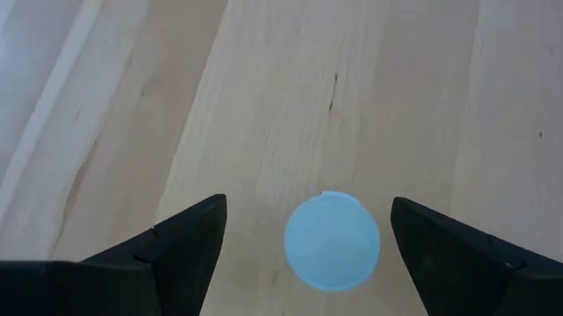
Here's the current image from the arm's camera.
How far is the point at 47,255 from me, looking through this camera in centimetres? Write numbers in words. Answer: Fifteen centimetres
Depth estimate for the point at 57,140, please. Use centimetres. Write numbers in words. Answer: Sixteen centimetres
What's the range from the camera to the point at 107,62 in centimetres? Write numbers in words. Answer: Seventeen centimetres
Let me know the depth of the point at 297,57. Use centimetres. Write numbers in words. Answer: Sixteen centimetres
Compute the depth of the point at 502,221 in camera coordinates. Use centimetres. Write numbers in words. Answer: Thirteen centimetres
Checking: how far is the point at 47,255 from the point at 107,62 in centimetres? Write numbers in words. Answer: Eleven centimetres
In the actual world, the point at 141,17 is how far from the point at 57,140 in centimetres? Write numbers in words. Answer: Nine centimetres
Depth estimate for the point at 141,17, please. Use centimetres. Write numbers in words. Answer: Seventeen centimetres
